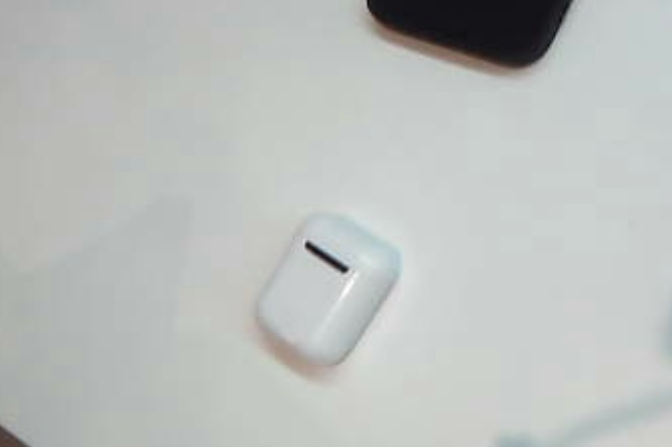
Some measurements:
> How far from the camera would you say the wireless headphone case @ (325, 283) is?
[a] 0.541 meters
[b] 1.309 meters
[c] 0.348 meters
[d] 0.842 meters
c
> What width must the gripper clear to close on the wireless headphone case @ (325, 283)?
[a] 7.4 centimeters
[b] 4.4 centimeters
b
